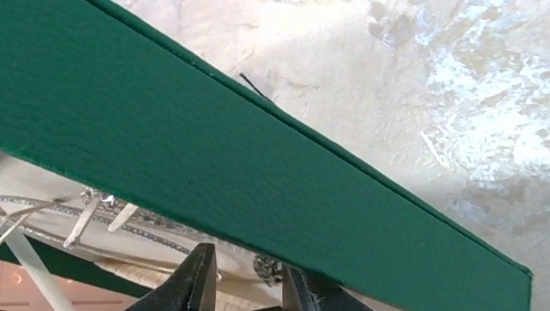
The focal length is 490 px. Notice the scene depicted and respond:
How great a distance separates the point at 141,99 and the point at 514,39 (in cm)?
21.0

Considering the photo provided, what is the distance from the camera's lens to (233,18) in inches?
16.81

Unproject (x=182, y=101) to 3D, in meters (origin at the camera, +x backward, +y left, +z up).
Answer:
(-0.083, 0.016, 0.009)

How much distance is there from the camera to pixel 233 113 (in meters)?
0.089

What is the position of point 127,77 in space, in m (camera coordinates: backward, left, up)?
(-0.077, 0.023, 0.012)

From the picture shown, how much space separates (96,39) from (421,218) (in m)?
0.088

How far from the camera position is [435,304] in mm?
123

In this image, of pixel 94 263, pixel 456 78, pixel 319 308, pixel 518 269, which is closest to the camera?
pixel 319 308

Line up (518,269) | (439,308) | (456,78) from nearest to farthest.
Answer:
(439,308) < (518,269) < (456,78)

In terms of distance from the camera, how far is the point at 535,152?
0.218 m

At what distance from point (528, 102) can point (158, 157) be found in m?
0.198

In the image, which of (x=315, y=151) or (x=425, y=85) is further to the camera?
(x=425, y=85)

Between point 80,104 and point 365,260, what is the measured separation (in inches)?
2.69

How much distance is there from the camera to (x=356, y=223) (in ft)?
0.353

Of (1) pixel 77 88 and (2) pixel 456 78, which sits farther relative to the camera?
(2) pixel 456 78

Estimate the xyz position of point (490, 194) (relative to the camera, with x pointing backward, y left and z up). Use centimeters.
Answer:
(-22.9, -9.9, -1.8)

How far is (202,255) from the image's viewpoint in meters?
0.128

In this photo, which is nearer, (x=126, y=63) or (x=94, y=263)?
(x=126, y=63)

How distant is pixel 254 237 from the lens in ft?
0.291

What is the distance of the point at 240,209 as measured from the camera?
0.287 feet

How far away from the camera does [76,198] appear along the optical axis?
16.8cm

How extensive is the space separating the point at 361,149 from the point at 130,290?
0.166 m

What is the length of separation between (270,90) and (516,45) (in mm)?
179
